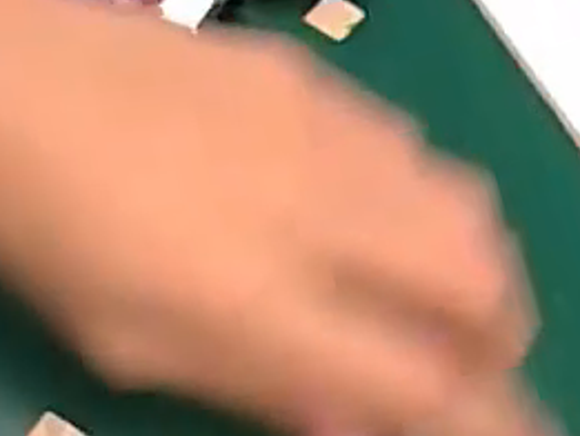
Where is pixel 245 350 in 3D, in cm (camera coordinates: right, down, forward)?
(-1.1, 3.1, 31.0)

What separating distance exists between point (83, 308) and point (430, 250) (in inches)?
3.33

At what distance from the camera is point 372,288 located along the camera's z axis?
0.304m

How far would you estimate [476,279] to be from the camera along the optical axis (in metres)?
0.310

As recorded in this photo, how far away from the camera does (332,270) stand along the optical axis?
30.2 centimetres

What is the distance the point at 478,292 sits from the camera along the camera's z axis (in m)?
0.310

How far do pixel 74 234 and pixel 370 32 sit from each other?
176 millimetres

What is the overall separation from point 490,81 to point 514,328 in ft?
0.469

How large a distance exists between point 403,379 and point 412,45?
171 millimetres

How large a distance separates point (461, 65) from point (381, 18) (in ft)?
0.103

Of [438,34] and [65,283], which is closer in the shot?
[65,283]

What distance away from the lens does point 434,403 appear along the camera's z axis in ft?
1.019

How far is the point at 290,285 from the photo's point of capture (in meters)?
0.302

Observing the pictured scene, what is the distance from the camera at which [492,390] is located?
1.036 feet

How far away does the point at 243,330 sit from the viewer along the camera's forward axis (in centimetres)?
30.7

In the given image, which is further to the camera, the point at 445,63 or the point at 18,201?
the point at 445,63

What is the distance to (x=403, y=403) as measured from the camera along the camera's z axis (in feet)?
1.019

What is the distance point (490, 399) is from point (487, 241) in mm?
37

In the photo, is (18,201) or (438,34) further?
(438,34)

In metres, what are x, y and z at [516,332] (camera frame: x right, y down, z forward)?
(0.054, 0.027, 0.321)

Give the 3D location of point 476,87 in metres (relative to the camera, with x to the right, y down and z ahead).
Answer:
(0.062, -0.044, 0.442)
